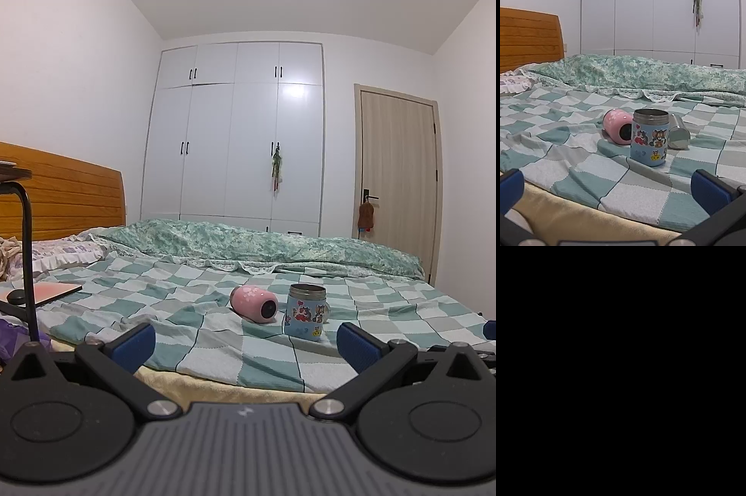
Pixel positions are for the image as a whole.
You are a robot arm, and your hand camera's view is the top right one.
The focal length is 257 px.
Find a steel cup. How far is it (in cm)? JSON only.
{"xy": [678, 136], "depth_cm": 64.1}
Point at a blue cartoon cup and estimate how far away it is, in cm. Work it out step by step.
Position in the image: (649, 136)
Endpoints: (631, 135), (667, 139)
Apparent span = sqrt((667 - 631)**2 + (139 - 135)**2) = 36 px
Real span ~ 7.7 cm
Distance from the camera = focal length * real span / apparent span = 257 * 7.7 / 36 = 55.0 cm
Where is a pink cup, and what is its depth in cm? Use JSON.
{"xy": [619, 126], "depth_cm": 65.6}
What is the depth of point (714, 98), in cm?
112.8
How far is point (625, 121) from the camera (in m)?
0.66
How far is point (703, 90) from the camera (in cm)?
118.8
